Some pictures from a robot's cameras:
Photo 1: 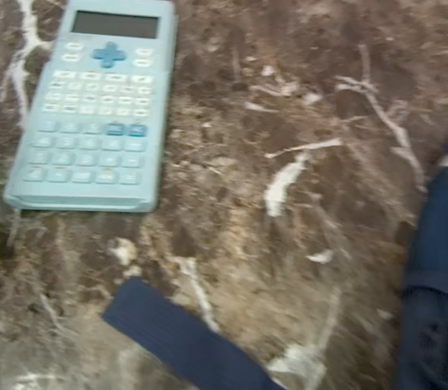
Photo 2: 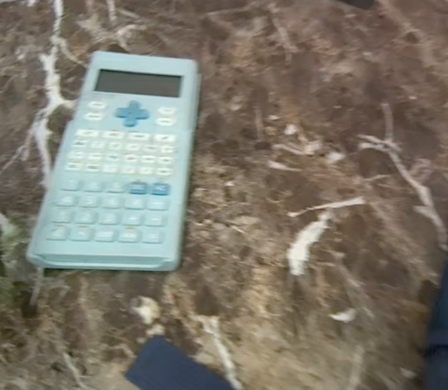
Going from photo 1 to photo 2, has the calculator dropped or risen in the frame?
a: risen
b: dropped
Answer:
b
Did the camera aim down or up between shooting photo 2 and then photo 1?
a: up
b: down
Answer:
b
